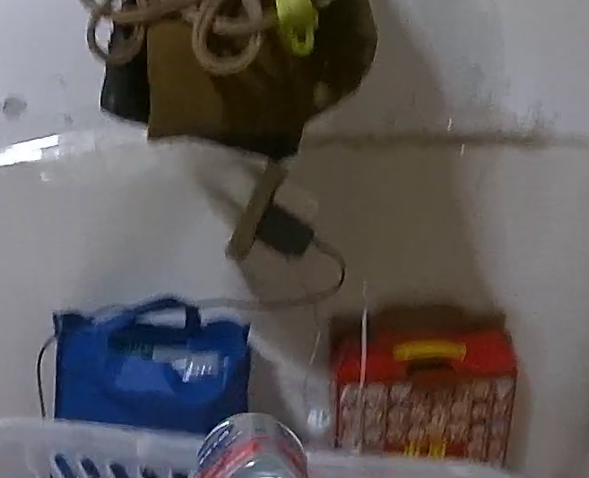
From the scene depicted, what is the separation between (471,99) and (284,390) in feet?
1.598

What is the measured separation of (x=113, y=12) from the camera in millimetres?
641

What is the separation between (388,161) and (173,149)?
11.25 inches

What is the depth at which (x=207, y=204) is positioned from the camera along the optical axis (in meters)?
0.880

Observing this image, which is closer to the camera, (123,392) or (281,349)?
(123,392)

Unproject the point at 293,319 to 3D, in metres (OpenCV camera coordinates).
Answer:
(-0.001, 0.110, 0.916)

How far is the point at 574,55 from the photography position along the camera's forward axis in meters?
0.893

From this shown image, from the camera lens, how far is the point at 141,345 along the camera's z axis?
32.53 inches

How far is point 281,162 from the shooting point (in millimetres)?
843

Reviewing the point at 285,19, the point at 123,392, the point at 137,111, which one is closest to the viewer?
the point at 285,19

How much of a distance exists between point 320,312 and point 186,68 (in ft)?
1.372

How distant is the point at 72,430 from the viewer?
0.950 ft

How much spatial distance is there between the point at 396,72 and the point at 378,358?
39.0 cm

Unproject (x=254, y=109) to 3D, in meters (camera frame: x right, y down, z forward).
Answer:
(-0.039, -0.129, 0.654)

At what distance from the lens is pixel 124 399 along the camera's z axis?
0.756m

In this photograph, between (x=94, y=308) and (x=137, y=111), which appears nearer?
(x=137, y=111)

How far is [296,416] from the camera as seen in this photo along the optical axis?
944 millimetres

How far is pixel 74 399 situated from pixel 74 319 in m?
0.124

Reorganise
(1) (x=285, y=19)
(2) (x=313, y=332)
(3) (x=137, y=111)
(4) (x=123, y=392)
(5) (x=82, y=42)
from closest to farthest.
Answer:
(1) (x=285, y=19) → (3) (x=137, y=111) → (4) (x=123, y=392) → (5) (x=82, y=42) → (2) (x=313, y=332)

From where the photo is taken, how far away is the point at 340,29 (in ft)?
2.077

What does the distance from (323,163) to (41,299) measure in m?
0.427

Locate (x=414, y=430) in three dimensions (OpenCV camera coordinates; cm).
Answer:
(17.1, 26.5, 90.2)

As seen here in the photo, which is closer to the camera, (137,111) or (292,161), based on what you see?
(137,111)
